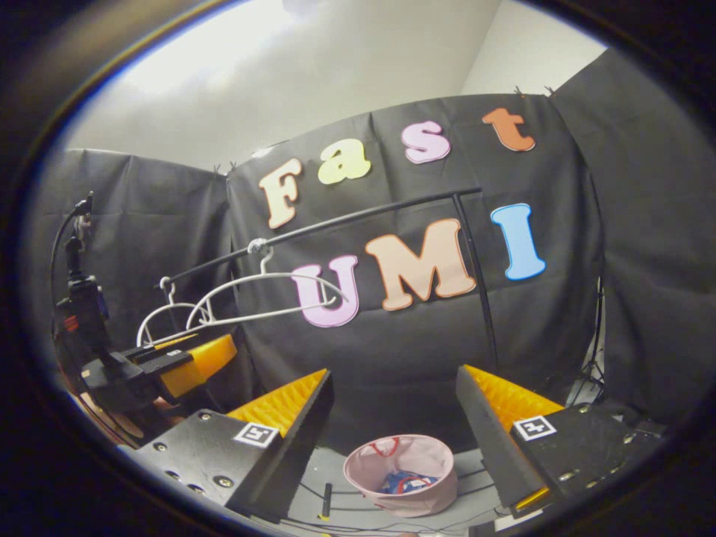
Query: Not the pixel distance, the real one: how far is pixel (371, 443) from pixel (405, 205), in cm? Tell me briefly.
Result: Pixel (371, 443) and pixel (405, 205) are 100.2 centimeters apart.
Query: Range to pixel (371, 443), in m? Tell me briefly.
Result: From the lens, pixel (371, 443) is about 0.726 meters away.
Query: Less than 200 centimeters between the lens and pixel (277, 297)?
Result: Yes
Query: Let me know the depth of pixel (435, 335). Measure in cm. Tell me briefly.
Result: From where the picture was taken, pixel (435, 335) is about 79.9 centimeters away.
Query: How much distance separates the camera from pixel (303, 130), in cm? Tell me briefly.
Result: From the viewpoint of this photo, pixel (303, 130) is 101.4 centimeters away.
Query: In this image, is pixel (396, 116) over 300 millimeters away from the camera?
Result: Yes
